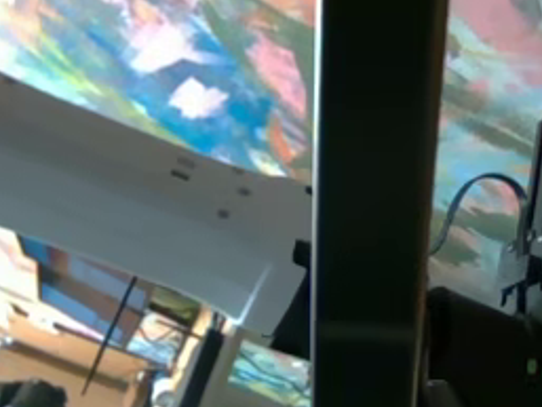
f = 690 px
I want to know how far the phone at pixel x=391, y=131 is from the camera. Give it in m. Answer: 0.067 m
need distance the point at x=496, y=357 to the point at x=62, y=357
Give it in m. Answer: 3.384 m
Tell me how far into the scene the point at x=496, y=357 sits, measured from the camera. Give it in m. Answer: 0.331 m
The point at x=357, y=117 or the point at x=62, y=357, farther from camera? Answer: the point at x=62, y=357
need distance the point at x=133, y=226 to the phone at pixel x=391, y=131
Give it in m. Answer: 0.244 m
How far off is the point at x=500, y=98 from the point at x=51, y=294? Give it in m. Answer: 2.266 m
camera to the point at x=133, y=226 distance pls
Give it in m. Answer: 0.301 m
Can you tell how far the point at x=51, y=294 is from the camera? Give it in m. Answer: 2.858 m
